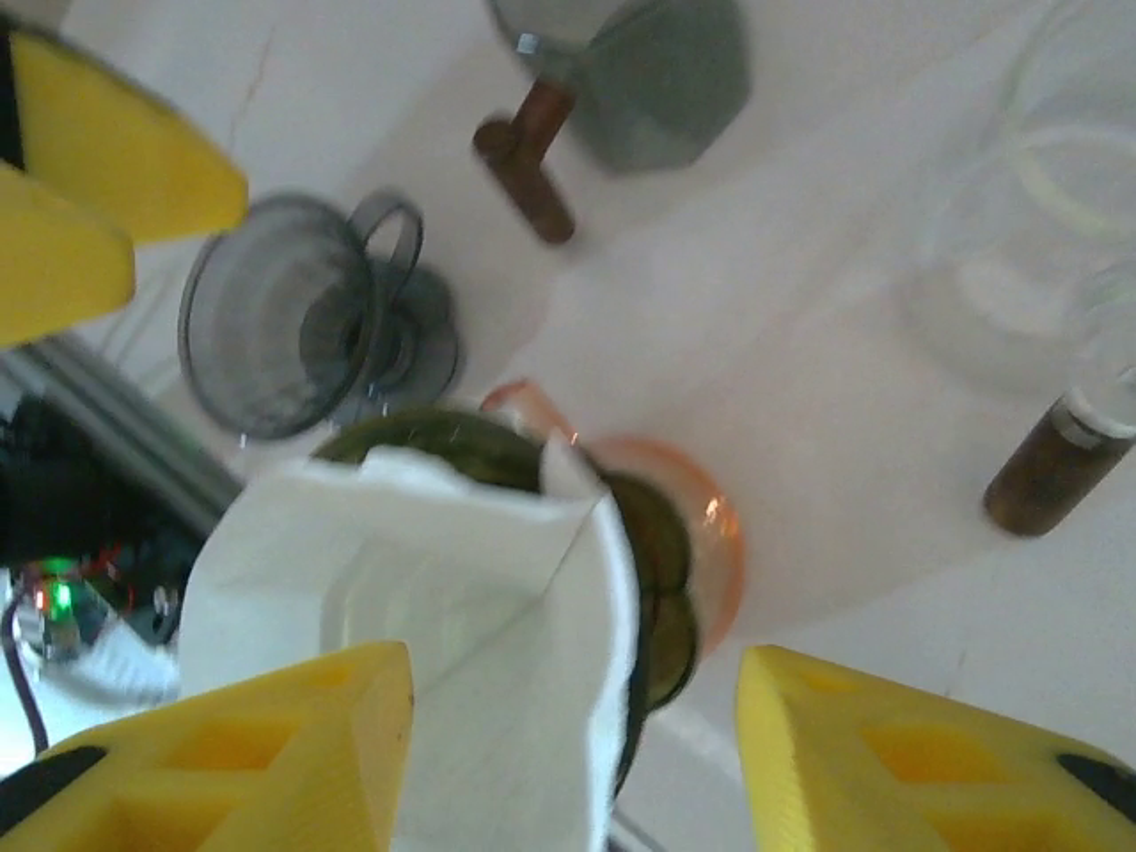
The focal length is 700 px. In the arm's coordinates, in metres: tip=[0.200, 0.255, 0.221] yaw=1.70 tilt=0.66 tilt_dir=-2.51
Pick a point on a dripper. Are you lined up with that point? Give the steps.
Dripper: pixel (650, 542)
Where the gripper would land if lowered straight down: (634, 635)
Offset right in the image ≈ -0.019 m (measured in the arm's xy plane; from this camera angle, the point appears right of the landing spot)
Offset up in the image ≈ 0.011 m
Image right, in the arm's axes = (cos(yaw), sin(yaw)) = (cos(1.70), sin(1.70)) = (-0.129, 0.992)
Image up, in the arm's axes = (-sin(yaw), cos(yaw)) = (-0.992, -0.129)
Move = offset right × image right + offset up × image up = -0.019 × (-0.129, 0.992) + 0.011 × (-0.992, -0.129) = (-0.008, -0.020) m
Goal = tip + move = (0.200, 0.255) + (-0.008, -0.020) = (0.192, 0.235) m
Length of the move = √((-0.008)² + (-0.020)²) = 0.022 m
Lined up (within 0.02 m)? 0.022 ≥ 0.02, so no
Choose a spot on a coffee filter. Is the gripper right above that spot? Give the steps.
Coffee filter: pixel (409, 568)
Where the gripper would land if lowered straight down: (634, 635)
Offset right in the image ≈ -0.070 m
Offset up in the image ≈ 0.005 m
Image right, in the arm's axes = (cos(yaw), sin(yaw)) = (cos(1.70), sin(1.70)) = (-0.129, 0.992)
Image up, in the arm's axes = (-sin(yaw), cos(yaw)) = (-0.992, -0.129)
Move = offset right × image right + offset up × image up = -0.070 × (-0.129, 0.992) + 0.005 × (-0.992, -0.129) = (0.004, -0.070) m
Goal = tip + move = (0.200, 0.255) + (0.004, -0.070) = (0.204, 0.185) m
Length of the move = √(0.004² + (-0.070)²) = 0.070 m
Lined up (within 0.02 m)? 0.070 ≥ 0.02, so no
